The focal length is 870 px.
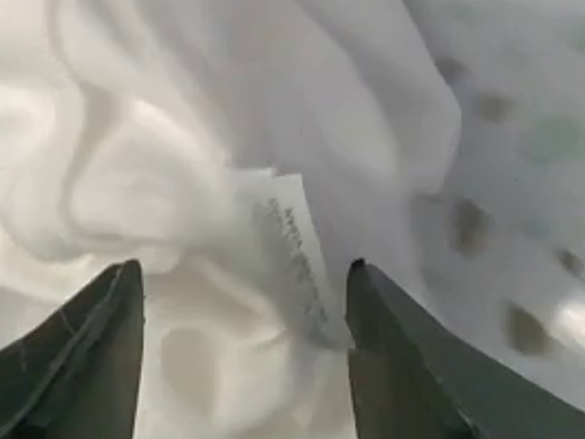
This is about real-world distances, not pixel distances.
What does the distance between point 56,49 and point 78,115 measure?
15 millimetres

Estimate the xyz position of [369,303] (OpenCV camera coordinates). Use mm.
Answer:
(11, 12, 129)

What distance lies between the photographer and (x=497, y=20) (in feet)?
0.989

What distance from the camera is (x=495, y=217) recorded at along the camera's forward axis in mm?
310

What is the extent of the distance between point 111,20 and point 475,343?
7.60 inches

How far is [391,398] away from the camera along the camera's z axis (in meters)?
0.098

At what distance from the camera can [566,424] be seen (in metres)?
0.080

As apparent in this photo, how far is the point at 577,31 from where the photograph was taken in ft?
0.949

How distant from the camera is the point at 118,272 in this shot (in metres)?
0.136

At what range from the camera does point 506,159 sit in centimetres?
30.6

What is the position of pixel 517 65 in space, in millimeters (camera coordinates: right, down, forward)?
(77, -53, 300)

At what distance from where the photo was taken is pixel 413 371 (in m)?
0.099

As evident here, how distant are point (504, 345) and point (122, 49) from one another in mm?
191

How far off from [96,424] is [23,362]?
0.013m

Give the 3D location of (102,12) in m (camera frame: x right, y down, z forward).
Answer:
(-0.041, -0.044, 0.182)

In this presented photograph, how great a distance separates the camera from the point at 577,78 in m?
0.291

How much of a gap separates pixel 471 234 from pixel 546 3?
0.084 metres
